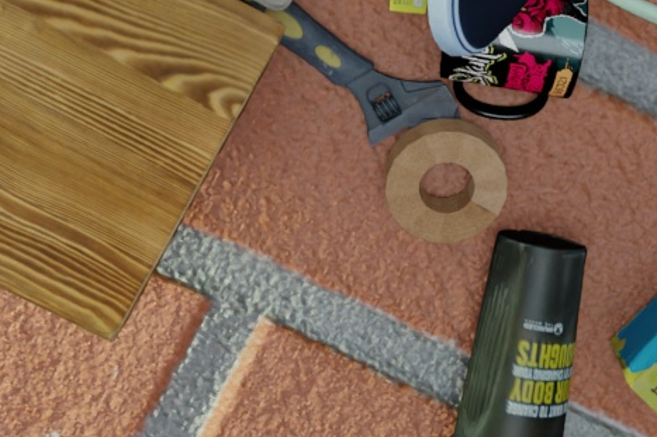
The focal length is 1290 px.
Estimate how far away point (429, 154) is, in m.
0.98
